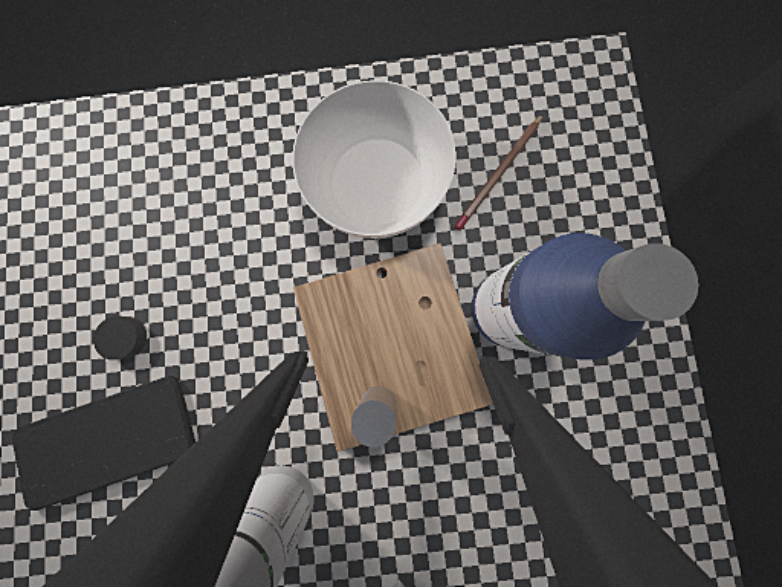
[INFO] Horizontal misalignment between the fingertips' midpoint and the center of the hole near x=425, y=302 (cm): 4.4 cm
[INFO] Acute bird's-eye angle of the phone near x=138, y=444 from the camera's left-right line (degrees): 19 degrees
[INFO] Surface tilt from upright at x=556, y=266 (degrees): 34 degrees
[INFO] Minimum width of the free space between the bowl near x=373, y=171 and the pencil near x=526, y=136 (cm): 3.0 cm
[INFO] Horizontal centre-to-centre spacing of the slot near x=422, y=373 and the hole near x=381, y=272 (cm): 9.3 cm
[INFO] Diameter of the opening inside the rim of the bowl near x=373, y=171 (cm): 12.6 cm
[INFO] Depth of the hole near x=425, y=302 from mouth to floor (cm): 0.8 cm
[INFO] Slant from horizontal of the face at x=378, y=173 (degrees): 0 degrees
